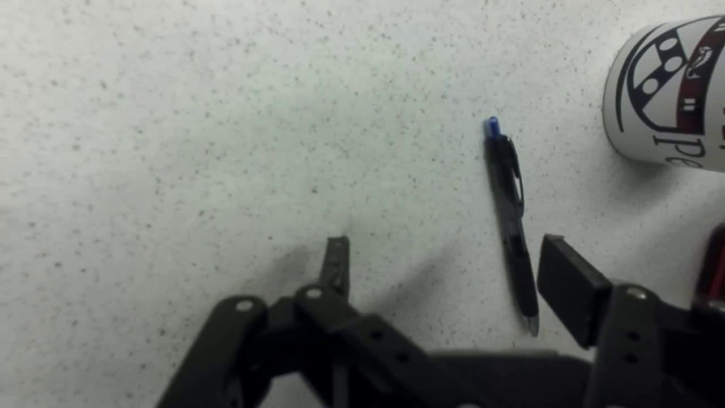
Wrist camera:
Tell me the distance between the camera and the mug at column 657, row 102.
Around 8.2 in.

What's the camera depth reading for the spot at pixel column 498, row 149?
Around 8.5 in.

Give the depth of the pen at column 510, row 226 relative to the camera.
Around 9.1 in.

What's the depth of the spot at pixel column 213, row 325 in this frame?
Around 4.1 in.

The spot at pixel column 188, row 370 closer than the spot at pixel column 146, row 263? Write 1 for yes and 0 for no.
1

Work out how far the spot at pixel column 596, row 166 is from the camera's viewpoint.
Around 9.9 in.

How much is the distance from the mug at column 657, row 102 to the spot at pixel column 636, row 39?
Around 1.8 in.

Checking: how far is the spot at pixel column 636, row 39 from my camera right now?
Around 9.1 in.

